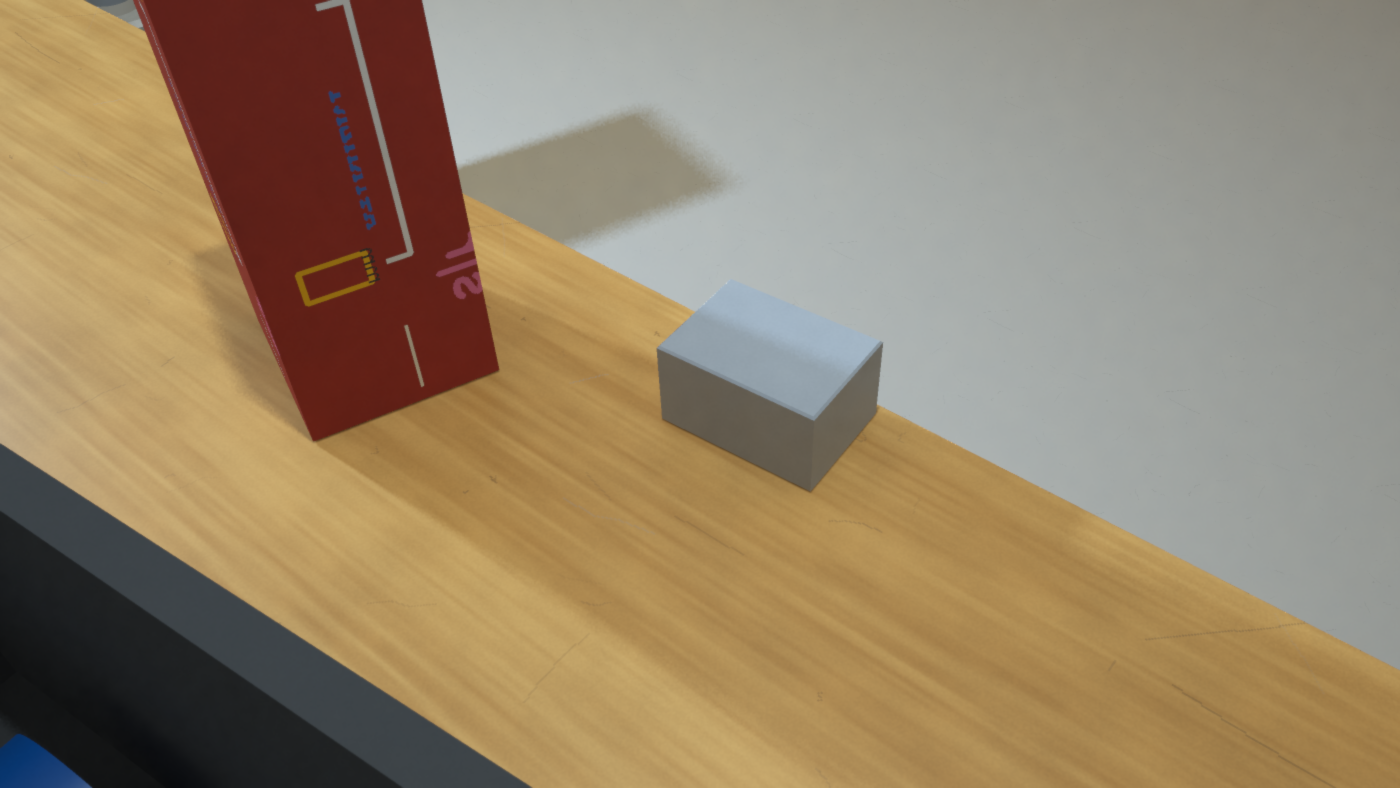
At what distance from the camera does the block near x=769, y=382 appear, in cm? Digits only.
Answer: 33.3
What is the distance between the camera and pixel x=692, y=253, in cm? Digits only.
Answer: 189.6
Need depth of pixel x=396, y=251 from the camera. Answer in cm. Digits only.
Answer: 33.8
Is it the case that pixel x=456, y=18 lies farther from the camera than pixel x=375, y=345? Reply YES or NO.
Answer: YES
